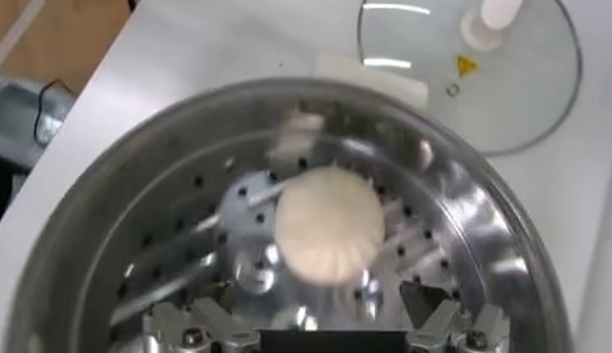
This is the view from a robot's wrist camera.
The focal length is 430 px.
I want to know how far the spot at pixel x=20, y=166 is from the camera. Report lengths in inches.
Roughly 36.3 in from the viewpoint.
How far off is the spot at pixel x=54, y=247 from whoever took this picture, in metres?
Approximately 0.229 m.
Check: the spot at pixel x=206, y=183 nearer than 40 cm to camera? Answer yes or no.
yes
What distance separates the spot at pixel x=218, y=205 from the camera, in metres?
0.309 m from the camera.
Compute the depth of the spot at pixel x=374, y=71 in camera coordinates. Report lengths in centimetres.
Roughly 29.1 cm.
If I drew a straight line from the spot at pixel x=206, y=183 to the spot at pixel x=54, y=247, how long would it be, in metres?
About 0.110 m apart.
